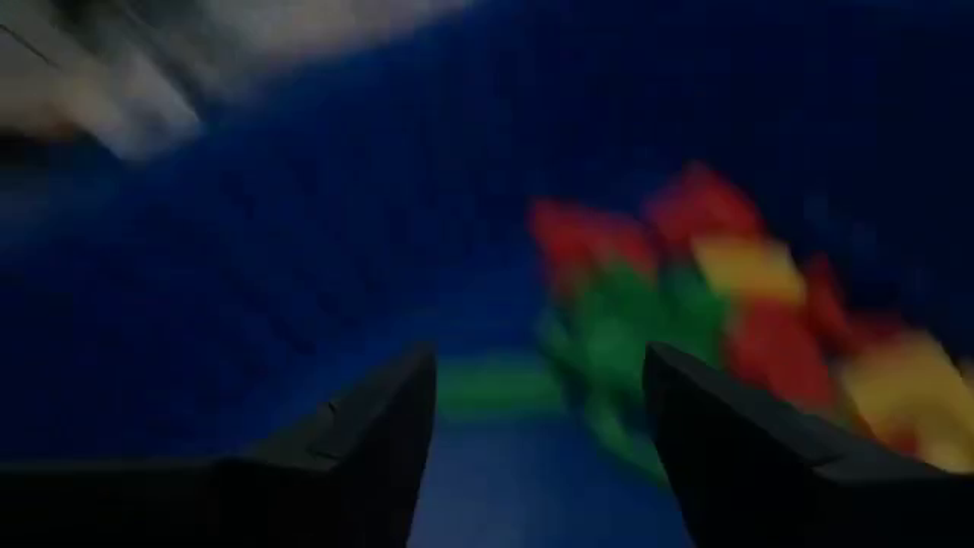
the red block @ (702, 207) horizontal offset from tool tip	Right 14.2 centimetres.
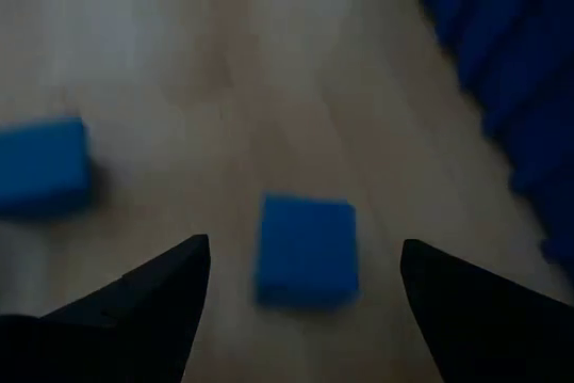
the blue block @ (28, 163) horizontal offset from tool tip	Left 9.7 centimetres.
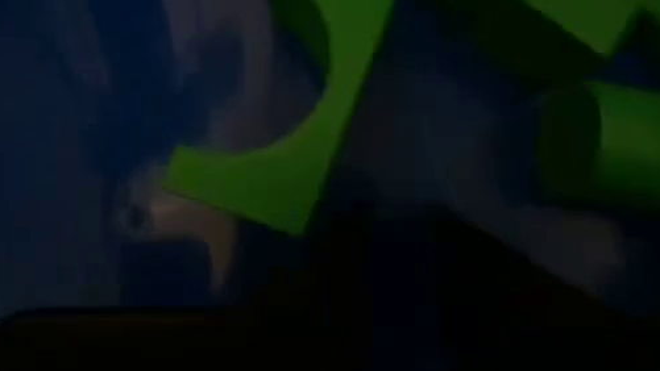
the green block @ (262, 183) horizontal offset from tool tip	Left 2.8 centimetres.
